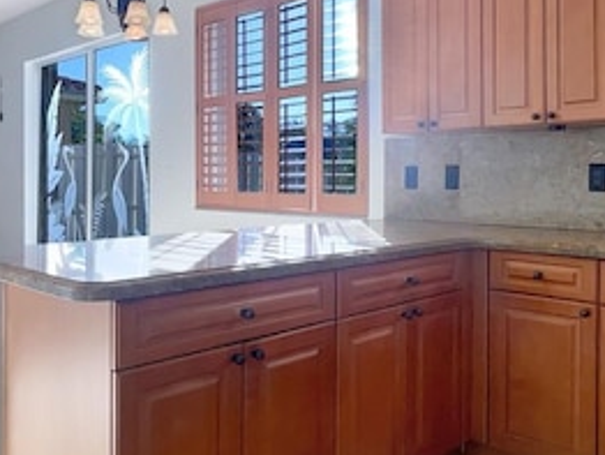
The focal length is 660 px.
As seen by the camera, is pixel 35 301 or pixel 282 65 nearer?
pixel 35 301

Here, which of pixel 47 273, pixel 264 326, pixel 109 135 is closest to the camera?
pixel 47 273

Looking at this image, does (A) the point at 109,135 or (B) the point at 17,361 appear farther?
(A) the point at 109,135

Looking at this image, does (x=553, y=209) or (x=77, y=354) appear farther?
(x=553, y=209)

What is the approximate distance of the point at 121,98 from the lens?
5.94 meters

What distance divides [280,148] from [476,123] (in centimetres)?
164

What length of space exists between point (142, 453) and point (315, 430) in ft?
1.98

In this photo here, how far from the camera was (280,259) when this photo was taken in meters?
1.80

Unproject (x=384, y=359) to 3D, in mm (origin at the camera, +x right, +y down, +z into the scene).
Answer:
(274, 443, 2163)

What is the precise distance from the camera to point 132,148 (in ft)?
19.0

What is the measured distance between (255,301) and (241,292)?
0.06 meters

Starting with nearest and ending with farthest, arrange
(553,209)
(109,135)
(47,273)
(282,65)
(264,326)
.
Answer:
(47,273)
(264,326)
(553,209)
(282,65)
(109,135)

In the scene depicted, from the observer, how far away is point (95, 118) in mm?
6266

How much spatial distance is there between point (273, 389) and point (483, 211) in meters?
1.72

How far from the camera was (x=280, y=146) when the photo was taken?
4.18 metres

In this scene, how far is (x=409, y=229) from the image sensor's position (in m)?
2.87

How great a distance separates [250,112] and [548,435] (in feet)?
9.27

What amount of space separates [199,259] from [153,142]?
3579mm

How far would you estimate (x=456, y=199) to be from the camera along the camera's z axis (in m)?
3.24

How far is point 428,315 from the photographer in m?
2.35

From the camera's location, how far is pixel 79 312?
5.00ft

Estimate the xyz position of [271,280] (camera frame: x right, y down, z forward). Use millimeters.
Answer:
(-83, 148, 1767)

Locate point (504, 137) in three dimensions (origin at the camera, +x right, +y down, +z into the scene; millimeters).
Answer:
(936, -408, 3040)
